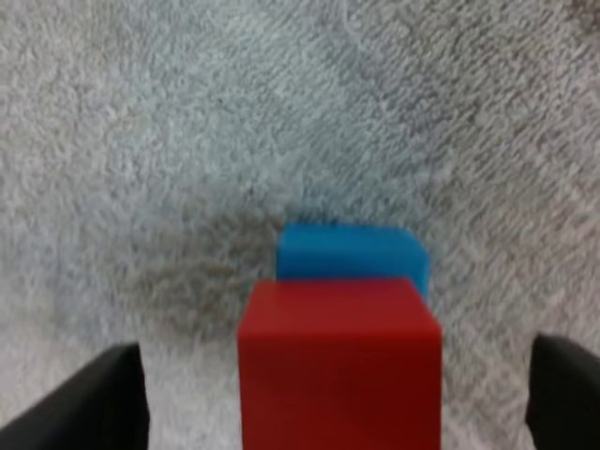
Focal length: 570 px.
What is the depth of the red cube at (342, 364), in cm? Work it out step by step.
True span ~ 4.3 cm
Edges: (239, 364), (442, 364)
Span in the image = 442 - 239 = 203 px
Depth = focal length * true span / span in the image = 570 * 4.3 / 203 = 12.1 cm
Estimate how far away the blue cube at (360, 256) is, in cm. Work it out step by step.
True span ~ 4.3 cm
Edges: (277, 244), (428, 266)
Span in the image = sqrt((428 - 277)**2 + (266 - 244)**2) = 153 px
Depth = focal length * true span / span in the image = 570 * 4.3 / 153 = 16.0 cm
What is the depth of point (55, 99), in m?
0.176
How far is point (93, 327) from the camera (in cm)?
19.0
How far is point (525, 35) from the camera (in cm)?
17.2
